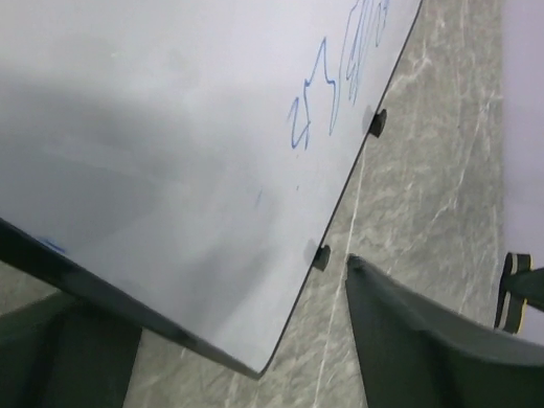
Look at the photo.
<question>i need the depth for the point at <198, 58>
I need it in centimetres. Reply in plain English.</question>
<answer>Roughly 10 centimetres.</answer>
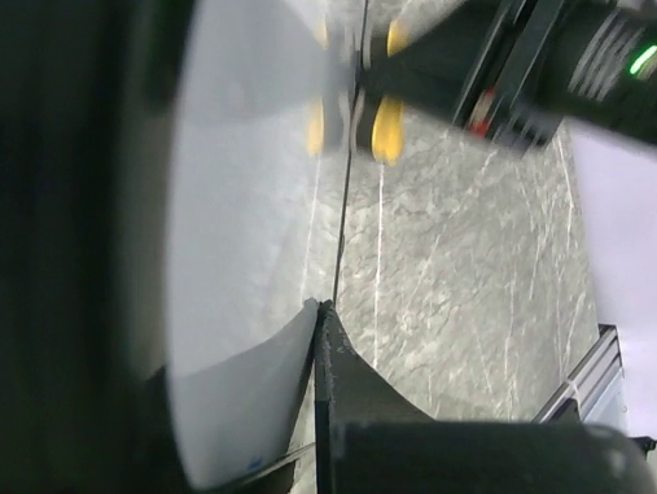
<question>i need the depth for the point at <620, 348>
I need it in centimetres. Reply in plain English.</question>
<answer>Roughly 80 centimetres.</answer>
